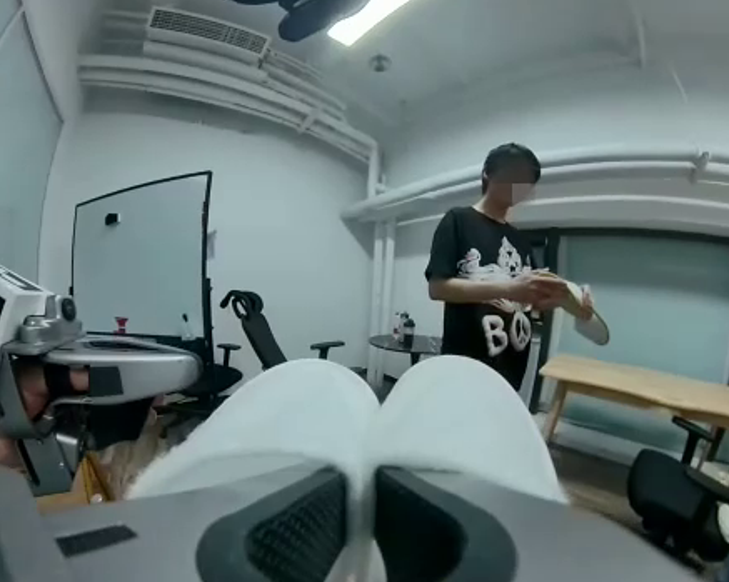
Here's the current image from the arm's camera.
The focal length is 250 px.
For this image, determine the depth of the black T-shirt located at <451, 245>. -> 83 cm
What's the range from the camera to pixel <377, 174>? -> 266 cm
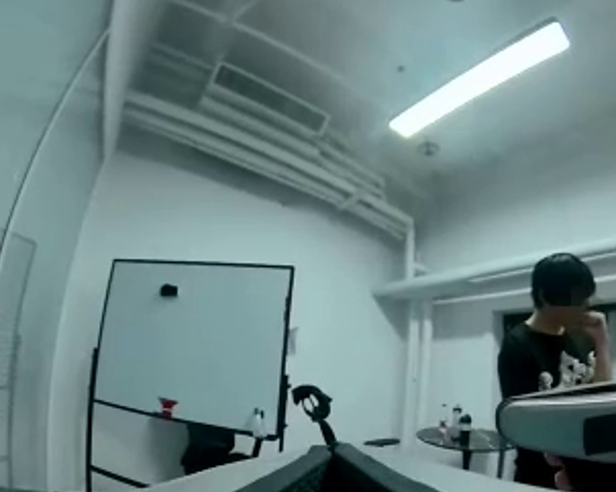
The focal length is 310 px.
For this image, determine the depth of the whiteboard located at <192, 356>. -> 154 cm
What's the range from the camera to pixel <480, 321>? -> 266 cm
